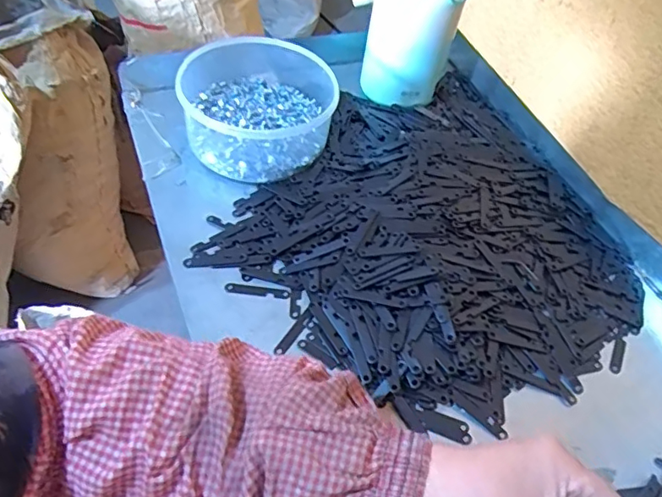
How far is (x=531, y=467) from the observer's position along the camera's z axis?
0.282 metres

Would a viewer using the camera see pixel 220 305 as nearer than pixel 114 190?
Yes

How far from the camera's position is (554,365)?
1.390 feet

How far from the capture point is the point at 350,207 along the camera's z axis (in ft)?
1.597

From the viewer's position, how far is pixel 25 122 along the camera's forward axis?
0.920 m

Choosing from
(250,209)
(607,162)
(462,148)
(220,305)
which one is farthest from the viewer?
(607,162)

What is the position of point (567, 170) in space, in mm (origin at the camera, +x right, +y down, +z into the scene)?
(243, -80, 554)

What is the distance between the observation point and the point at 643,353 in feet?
1.456

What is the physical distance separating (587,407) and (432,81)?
0.365 meters

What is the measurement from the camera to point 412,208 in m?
0.489

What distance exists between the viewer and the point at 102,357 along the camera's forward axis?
30.5cm

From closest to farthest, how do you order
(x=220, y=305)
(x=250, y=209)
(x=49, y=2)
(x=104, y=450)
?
(x=104, y=450) → (x=220, y=305) → (x=250, y=209) → (x=49, y=2)

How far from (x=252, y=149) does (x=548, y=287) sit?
29.3 cm

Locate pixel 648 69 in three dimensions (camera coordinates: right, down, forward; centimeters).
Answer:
(72.0, -40.7, 122.4)

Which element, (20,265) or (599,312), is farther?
(20,265)

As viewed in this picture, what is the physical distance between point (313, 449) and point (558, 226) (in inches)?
13.58

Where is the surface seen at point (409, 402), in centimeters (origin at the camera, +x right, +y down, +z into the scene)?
(5.7, 11.1, 39.0)

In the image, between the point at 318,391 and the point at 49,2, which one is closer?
the point at 318,391

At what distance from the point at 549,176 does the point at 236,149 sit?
0.314 metres

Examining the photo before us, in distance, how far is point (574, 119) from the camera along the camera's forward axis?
1.470m

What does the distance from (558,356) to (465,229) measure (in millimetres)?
130

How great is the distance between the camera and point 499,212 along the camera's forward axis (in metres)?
0.502

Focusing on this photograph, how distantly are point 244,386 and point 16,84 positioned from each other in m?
0.807
